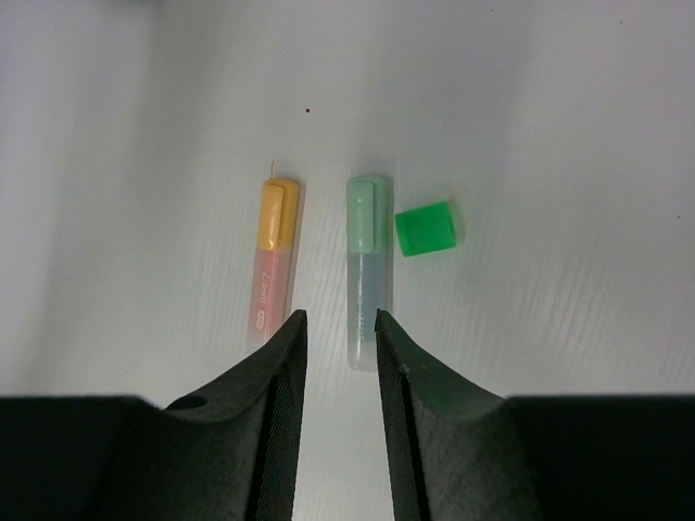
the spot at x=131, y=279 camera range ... 330 mm
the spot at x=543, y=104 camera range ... 225 mm
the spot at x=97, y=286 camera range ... 343 mm
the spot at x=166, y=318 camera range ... 322 mm
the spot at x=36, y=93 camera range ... 347 mm
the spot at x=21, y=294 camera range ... 375 mm
